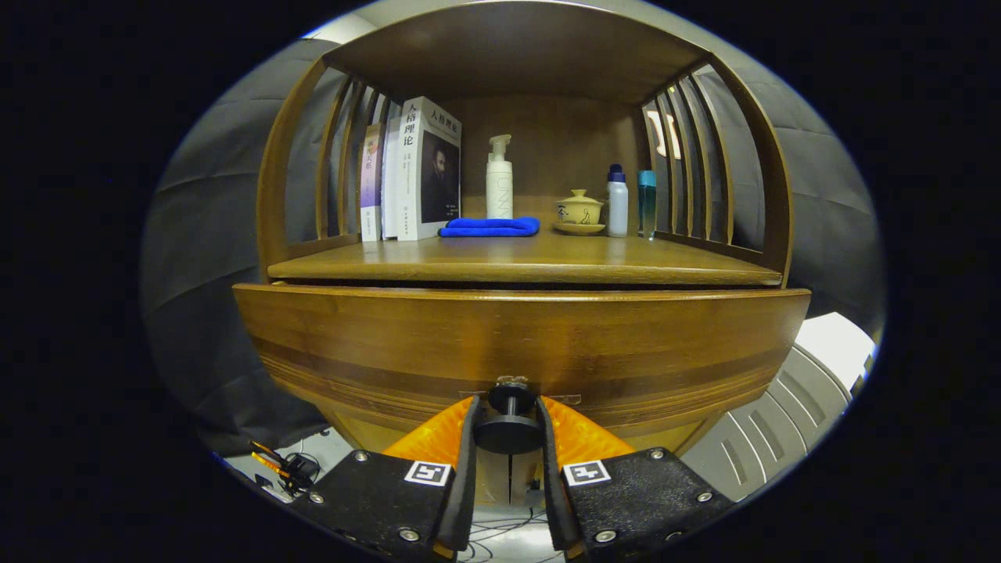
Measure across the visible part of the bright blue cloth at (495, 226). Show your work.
Physical size ≈ 13.9 cm
Edges: (444, 227), (539, 226)
Size in pixels = √((539 - 444)² + (227 - 226)²) = 95 px
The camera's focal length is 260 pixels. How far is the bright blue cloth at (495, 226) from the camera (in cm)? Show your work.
Distance from the camera = focal length × physical size / size in pixels = 260 × 13.9 / 95 = 38.0 cm
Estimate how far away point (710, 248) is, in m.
0.26
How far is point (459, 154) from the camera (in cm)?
41.8
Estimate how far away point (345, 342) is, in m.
0.16
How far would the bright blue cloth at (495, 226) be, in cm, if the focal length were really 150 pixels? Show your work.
Distance from the camera = focal length × physical size / size in pixels = 150 × 13.9 / 95 = 21.9 cm
